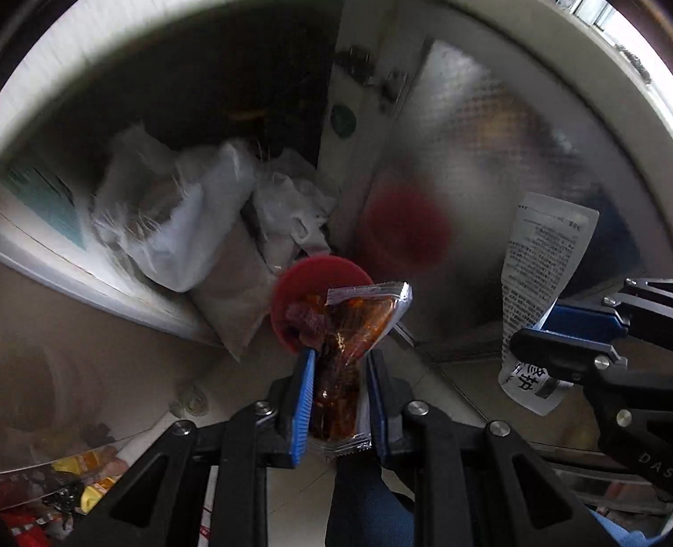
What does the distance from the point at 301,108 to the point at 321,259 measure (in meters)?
0.29

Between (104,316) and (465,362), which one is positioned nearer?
(104,316)

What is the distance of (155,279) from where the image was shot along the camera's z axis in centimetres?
27.5

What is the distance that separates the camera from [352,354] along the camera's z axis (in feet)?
0.37

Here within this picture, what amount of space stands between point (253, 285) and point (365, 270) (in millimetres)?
251

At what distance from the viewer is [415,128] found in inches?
10.15

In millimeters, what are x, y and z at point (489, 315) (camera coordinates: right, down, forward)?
(242, 64, 376)

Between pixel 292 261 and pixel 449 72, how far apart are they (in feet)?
1.70

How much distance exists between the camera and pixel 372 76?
0.23 metres

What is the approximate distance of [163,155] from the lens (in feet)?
0.84

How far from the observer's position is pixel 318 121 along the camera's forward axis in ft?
1.27

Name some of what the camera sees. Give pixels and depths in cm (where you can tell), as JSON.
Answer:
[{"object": "steel cabinet door", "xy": [489, 174], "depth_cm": 22.8}, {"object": "red bin", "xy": [303, 293], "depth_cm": 63.6}, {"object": "clear sauce packet", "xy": [352, 329]}]

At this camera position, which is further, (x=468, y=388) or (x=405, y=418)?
(x=468, y=388)

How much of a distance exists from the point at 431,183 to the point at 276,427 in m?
0.31

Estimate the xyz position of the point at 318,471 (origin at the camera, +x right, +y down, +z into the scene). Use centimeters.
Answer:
(-4.9, 53.6, 59.6)

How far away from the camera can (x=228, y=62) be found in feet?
0.89

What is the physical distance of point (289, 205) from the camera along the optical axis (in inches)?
18.78

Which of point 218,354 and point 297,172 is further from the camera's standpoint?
point 218,354
